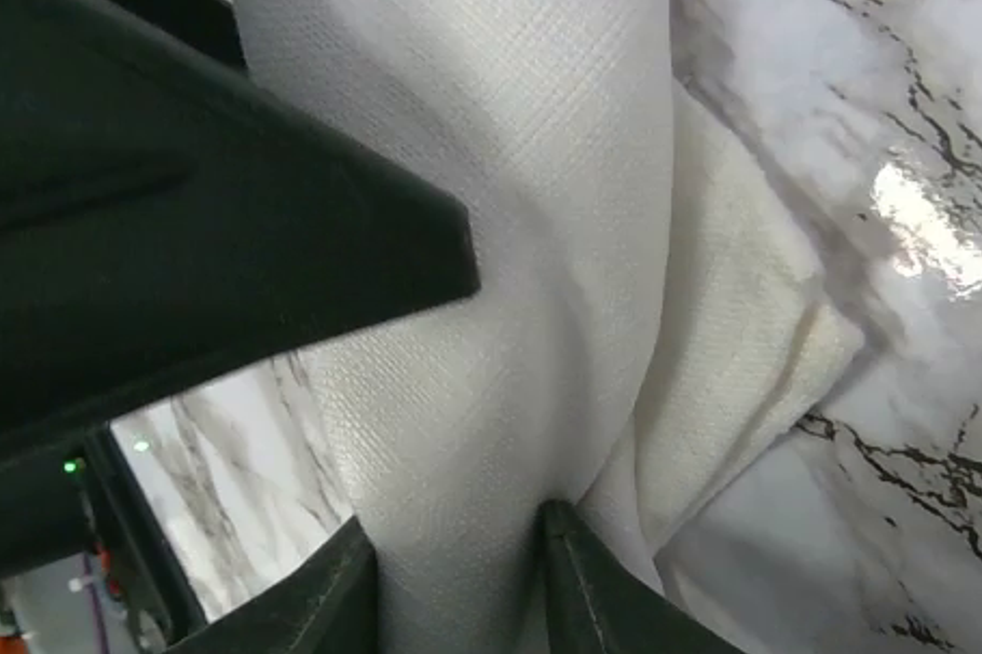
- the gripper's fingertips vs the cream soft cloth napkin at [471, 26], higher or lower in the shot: Lower
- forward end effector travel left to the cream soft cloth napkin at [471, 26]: 2.6 cm
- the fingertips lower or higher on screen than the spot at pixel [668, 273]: Lower
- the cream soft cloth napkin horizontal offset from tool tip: Right 0.2 cm
